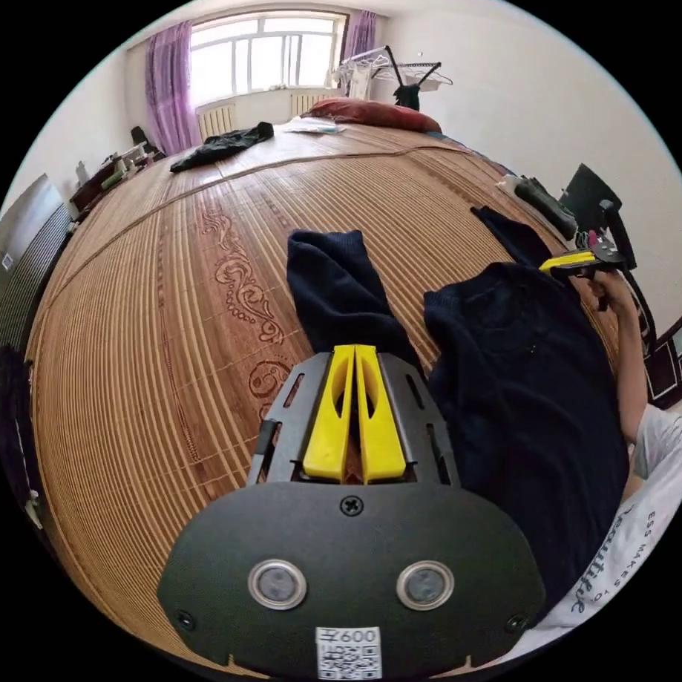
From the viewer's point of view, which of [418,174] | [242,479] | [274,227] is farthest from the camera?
[418,174]

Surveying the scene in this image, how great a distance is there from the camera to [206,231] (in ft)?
1.03

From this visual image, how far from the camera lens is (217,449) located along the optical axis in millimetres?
178

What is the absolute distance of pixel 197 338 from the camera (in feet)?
0.75

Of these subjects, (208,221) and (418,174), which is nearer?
(208,221)

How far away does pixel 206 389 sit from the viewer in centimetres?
20.4

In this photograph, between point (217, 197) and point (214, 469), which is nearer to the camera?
point (214, 469)

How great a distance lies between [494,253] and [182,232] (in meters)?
0.62

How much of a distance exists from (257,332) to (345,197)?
334mm

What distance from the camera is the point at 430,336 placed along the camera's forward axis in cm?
24.8

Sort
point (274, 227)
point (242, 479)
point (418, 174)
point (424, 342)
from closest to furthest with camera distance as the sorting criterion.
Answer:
point (242, 479)
point (424, 342)
point (274, 227)
point (418, 174)

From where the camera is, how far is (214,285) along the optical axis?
10.38 inches

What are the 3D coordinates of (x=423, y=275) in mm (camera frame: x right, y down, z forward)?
(123, -99, 292)

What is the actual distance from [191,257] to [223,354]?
0.662 feet

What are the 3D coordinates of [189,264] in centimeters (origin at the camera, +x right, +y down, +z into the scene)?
(-24.8, -12.5, 28.0)

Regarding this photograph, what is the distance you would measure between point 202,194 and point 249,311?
428 millimetres

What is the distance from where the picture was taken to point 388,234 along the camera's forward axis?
1.077 feet

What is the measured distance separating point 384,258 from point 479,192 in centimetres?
49.7

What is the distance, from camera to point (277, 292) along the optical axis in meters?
0.26

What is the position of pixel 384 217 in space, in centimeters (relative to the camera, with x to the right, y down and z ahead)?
(8.0, -23.1, 35.0)

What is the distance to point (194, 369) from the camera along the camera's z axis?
212 millimetres

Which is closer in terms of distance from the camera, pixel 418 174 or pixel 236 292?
pixel 236 292

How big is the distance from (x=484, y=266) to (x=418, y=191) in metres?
0.26
